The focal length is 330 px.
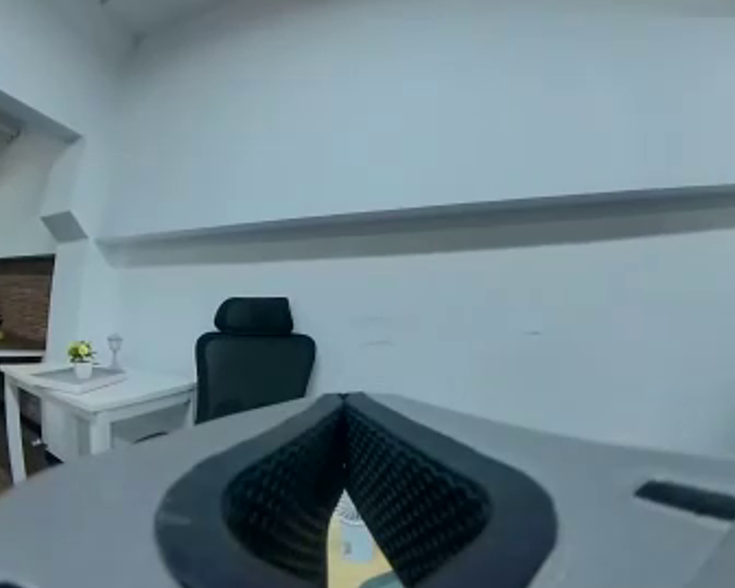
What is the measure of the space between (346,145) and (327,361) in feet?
3.054

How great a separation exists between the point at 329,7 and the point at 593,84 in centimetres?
140.6

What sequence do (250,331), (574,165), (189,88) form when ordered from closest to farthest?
(574,165) → (250,331) → (189,88)

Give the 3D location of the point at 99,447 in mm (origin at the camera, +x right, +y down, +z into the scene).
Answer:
(-895, 572, 912)

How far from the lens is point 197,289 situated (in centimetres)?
158.3

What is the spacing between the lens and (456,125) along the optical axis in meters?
1.205

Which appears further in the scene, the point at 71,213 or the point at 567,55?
the point at 71,213

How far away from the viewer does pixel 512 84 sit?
1163 millimetres

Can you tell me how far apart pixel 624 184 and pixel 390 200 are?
3.002ft

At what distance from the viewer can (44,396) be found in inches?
37.04

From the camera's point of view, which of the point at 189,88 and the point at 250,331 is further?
the point at 189,88

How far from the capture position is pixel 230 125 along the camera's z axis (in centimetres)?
144.0

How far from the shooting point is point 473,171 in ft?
3.866

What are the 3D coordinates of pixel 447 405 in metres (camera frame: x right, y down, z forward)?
(0.315, 0.444, 1.303)

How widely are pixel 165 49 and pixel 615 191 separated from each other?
2.760 meters

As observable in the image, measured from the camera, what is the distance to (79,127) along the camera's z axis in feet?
4.803

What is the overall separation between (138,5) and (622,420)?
3.626 m

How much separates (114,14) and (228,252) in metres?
2.112

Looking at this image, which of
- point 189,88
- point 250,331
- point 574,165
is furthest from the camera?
point 189,88

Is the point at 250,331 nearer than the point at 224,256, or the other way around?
the point at 250,331

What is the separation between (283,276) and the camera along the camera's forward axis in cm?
148.1

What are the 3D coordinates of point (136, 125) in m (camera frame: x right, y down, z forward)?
(-1.465, -1.027, 1.616)

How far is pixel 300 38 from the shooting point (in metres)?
1.399
